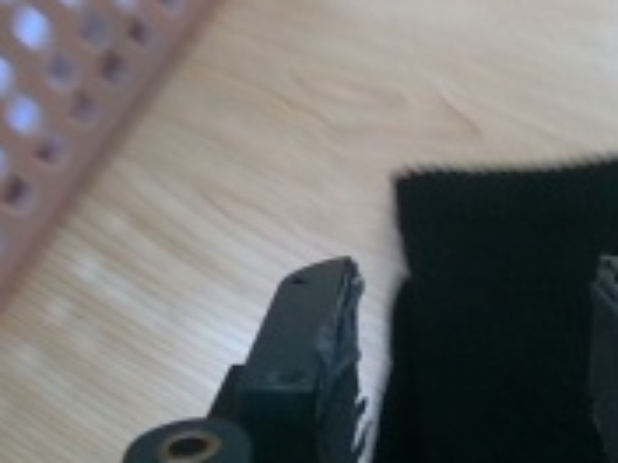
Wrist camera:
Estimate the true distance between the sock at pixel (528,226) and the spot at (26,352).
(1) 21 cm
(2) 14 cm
2
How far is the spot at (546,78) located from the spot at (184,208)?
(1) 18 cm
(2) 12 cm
2
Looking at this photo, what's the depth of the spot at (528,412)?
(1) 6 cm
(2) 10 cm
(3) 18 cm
3
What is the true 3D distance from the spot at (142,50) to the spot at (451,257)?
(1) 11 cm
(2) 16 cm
1
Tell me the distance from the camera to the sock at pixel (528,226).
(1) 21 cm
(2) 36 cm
1
